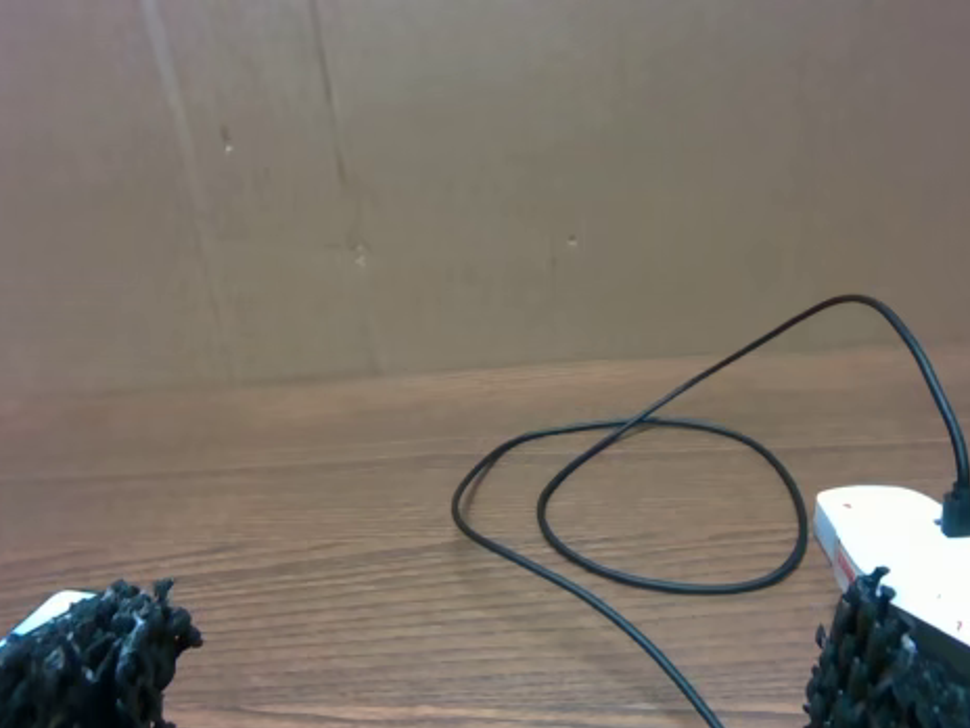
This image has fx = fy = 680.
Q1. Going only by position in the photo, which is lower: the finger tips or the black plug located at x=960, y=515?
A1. the finger tips

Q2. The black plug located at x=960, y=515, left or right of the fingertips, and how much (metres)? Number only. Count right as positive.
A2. 0.196

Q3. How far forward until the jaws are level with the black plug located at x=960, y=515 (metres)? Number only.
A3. 0.167

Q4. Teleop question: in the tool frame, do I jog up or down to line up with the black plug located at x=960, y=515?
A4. down

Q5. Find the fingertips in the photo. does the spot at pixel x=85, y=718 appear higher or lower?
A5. lower

